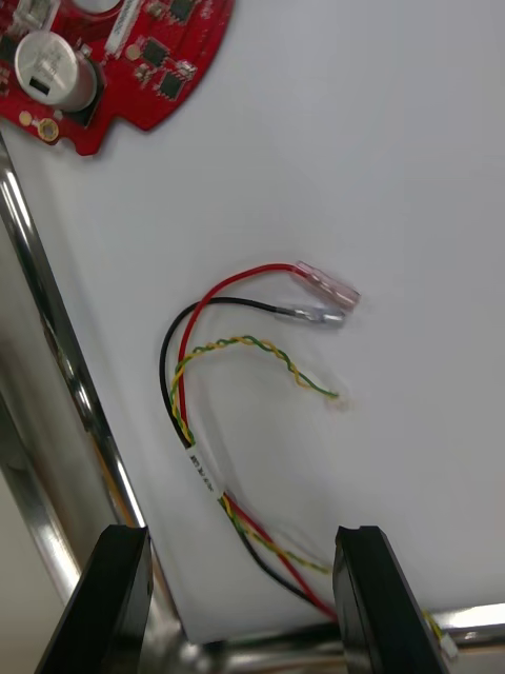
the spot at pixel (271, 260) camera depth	13.0 cm.
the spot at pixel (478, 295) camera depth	12.6 cm.
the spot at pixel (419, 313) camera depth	13.0 cm.
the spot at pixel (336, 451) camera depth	14.6 cm.
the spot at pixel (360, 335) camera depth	13.4 cm.
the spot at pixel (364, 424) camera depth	14.2 cm.
